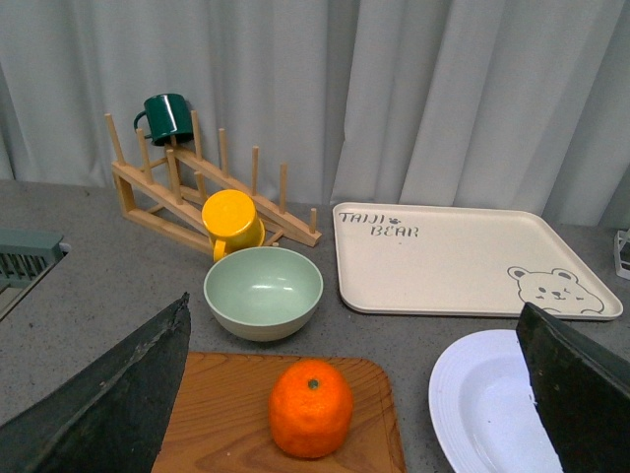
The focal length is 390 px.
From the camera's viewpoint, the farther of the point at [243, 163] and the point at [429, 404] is the point at [243, 163].
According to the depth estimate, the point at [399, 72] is 62 centimeters from the camera.
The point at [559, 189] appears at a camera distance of 73 centimeters.
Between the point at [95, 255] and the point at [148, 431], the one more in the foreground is the point at [148, 431].
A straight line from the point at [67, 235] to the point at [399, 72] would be 59 centimeters long.
